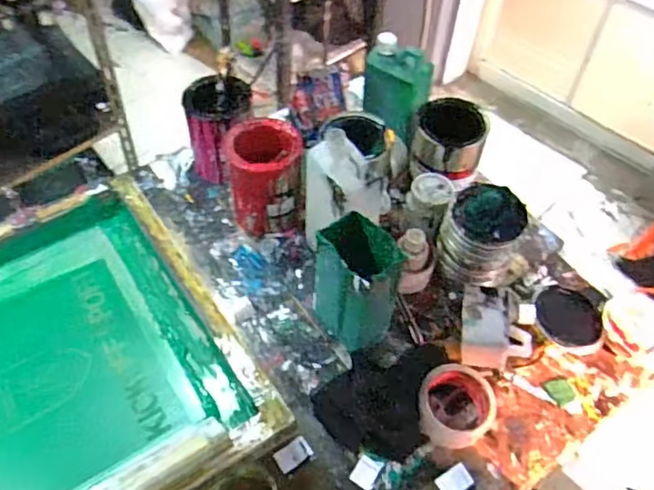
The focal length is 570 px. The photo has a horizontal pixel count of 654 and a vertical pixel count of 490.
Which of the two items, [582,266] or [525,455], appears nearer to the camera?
[525,455]

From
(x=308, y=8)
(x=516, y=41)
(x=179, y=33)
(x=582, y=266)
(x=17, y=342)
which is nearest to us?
(x=17, y=342)

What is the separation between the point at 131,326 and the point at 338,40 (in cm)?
193.5

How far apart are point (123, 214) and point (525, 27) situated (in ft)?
6.35

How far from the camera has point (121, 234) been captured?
88.8cm

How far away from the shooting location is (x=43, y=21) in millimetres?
1431

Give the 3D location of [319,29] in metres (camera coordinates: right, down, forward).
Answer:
(-0.027, -0.836, 2.194)

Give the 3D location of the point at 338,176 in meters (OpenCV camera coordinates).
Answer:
(0.014, -0.086, 0.710)

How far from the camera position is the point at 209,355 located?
74.7 centimetres

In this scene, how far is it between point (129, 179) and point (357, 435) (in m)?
0.54

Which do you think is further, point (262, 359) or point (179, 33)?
point (179, 33)

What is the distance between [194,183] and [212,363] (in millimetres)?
361

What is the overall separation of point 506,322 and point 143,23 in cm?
246.2

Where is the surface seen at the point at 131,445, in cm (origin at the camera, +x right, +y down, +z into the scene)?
(-22.9, 23.5, 66.3)

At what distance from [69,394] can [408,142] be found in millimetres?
596

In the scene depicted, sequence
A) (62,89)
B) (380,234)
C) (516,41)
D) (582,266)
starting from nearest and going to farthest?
(380,234)
(62,89)
(582,266)
(516,41)

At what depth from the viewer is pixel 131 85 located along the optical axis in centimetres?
260.9

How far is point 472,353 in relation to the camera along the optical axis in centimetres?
72.1

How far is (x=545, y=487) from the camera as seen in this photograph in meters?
0.83

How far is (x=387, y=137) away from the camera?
818 mm

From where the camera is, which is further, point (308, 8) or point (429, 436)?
point (308, 8)

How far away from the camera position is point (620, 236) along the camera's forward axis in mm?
2067

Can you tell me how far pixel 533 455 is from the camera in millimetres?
708
